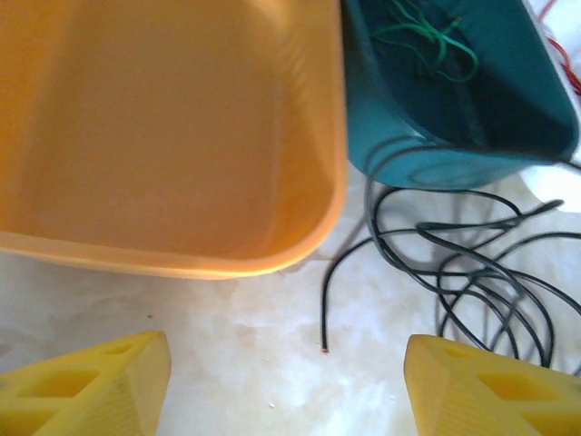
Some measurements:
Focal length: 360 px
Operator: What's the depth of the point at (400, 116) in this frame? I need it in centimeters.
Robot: 17.6 cm.
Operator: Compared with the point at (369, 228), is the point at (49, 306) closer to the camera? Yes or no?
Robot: Yes.
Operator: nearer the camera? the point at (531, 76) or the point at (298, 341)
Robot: The point at (298, 341).
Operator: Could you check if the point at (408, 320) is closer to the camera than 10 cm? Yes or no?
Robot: No.
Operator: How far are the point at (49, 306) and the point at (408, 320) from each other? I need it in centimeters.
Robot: 19.0 cm.
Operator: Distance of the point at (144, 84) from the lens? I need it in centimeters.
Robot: 21.3 cm.
